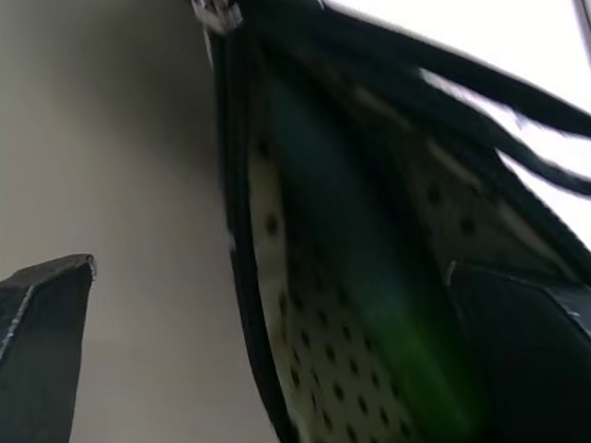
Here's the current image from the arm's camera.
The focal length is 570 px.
Input: What depth does the camera see the spot at (x=574, y=323) at?
A. 0.074 metres
B. 0.050 metres
C. 0.023 metres
D. 0.034 metres
Output: A
Input: Tell me the distance between the spot at (x=267, y=373) and the spot at (x=574, y=323).
A. 0.119 metres
B. 0.229 metres
C. 0.062 metres
D. 0.440 metres
Output: C
Input: how far away is the spot at (x=442, y=379) from the camera in this shot
A. 0.071 metres
B. 0.104 metres
Output: B
Input: How far back from the lens is the spot at (x=555, y=241)?
A. 0.089 metres
B. 0.196 metres
Output: A
Input: What's the additional depth of the spot at (x=267, y=373) compared with the spot at (x=471, y=215)?
A. 0.023 metres
B. 0.090 metres
C. 0.045 metres
Output: A
Input: What is the distance between the spot at (x=541, y=277) and the spot at (x=495, y=192), measured point to point in m?
Output: 0.014 metres
Input: How far is the spot at (x=495, y=192) from where the picture was taken?
A. 0.088 metres
B. 0.046 metres
C. 0.024 metres
Output: A
